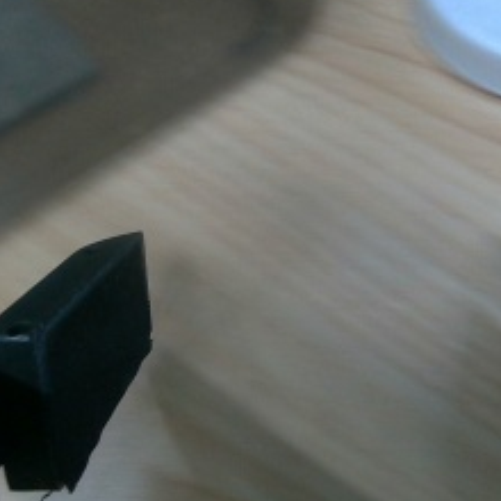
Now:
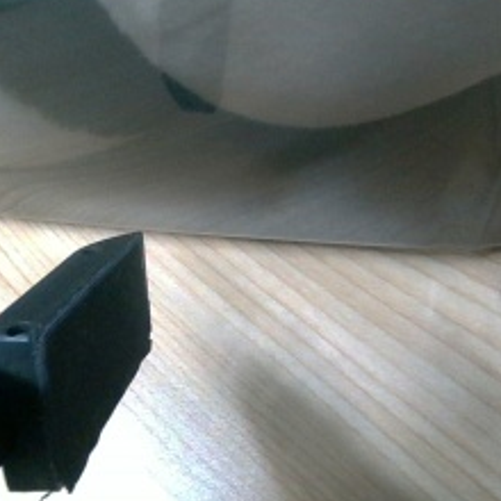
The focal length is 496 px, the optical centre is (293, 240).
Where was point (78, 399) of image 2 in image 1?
on the gripper
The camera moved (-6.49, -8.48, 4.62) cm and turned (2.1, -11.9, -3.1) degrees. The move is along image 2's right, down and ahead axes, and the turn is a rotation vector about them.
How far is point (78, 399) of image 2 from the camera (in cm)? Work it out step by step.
Same point in image 1: it moves with the camera, so can't triangulate
Depth ≈ 6.9 cm
